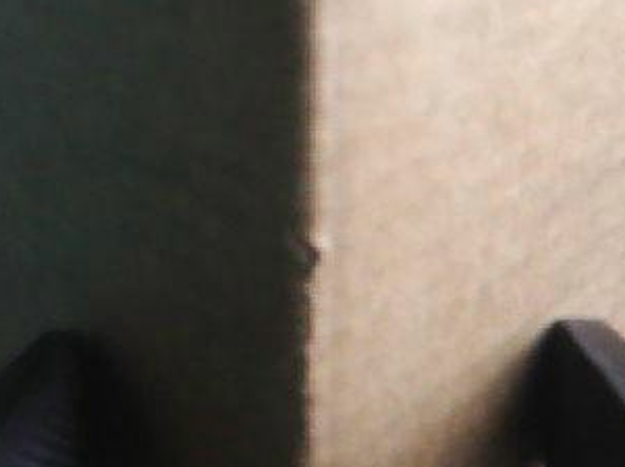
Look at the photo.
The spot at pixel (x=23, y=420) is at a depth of 9.6cm.
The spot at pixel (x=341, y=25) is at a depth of 7.6cm.
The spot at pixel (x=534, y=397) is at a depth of 12.1cm.
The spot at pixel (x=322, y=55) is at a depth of 7.5cm.
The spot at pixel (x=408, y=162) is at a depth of 8.7cm.
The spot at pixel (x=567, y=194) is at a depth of 11.4cm.
